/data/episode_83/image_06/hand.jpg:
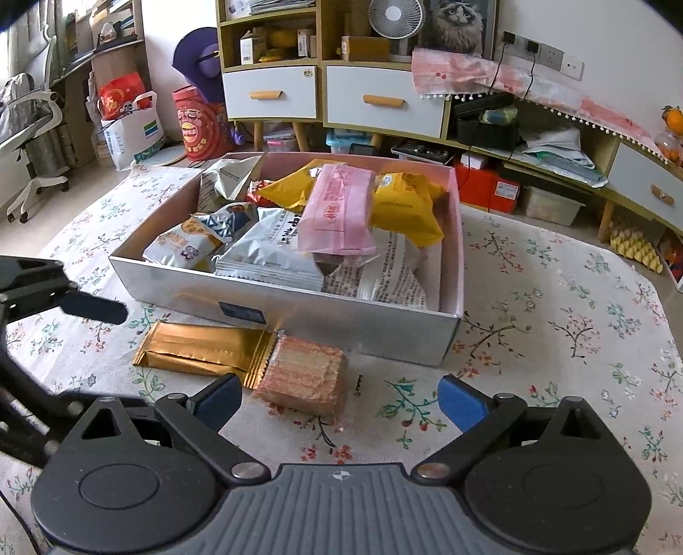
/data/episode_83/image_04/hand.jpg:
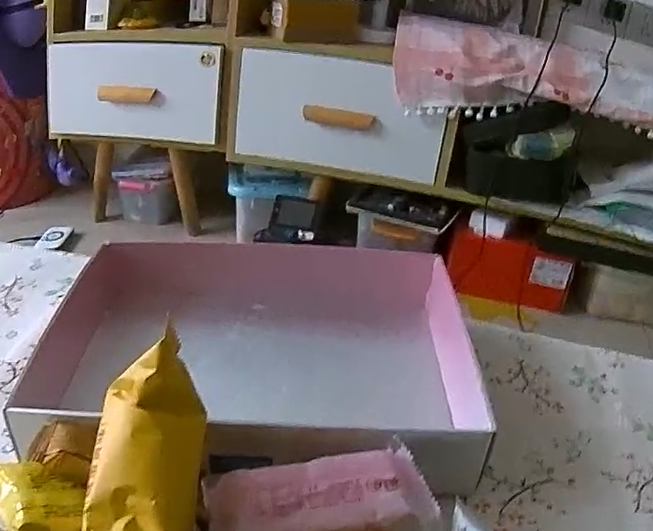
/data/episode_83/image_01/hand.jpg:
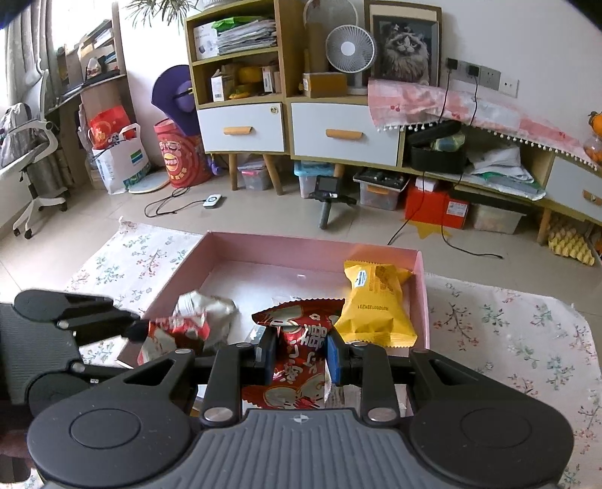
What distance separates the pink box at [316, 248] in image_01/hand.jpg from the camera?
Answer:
approx. 307 millimetres
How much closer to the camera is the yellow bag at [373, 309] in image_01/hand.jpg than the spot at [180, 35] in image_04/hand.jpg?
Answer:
873 millimetres
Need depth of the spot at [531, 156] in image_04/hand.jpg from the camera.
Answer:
approx. 1016 millimetres
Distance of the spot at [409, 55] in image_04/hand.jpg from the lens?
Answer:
approx. 1024 millimetres
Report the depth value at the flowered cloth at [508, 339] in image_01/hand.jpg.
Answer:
approx. 233 millimetres
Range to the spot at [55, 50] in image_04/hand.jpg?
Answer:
approx. 1128 millimetres
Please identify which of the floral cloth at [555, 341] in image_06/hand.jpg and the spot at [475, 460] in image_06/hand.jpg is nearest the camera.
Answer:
the spot at [475, 460] in image_06/hand.jpg
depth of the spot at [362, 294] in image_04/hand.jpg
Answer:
approx. 476 millimetres
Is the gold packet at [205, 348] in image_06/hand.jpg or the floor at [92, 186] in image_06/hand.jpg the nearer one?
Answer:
the gold packet
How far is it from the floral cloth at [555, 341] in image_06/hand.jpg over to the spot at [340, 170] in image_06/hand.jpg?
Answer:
approx. 195 millimetres
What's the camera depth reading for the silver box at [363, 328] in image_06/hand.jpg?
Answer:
approx. 171 millimetres
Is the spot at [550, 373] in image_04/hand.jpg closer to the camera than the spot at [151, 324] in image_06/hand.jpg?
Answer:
no
